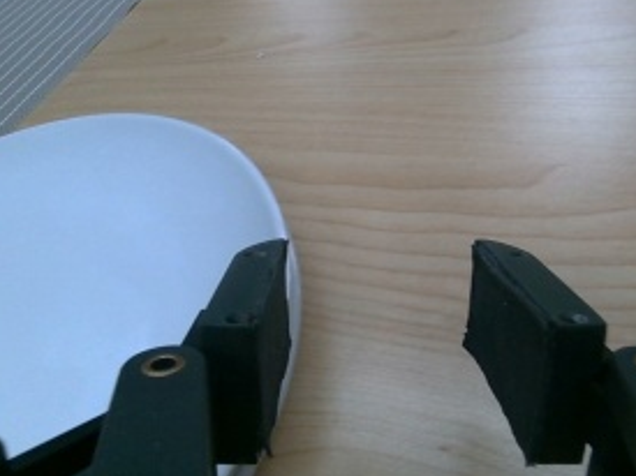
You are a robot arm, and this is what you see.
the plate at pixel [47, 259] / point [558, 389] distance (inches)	7.4
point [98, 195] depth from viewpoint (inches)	8.1
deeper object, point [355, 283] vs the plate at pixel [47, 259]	plate at pixel [47, 259]
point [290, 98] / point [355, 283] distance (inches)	4.6
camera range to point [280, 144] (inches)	8.8
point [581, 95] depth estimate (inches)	8.0
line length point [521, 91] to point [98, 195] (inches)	7.1
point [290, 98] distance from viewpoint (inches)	9.7
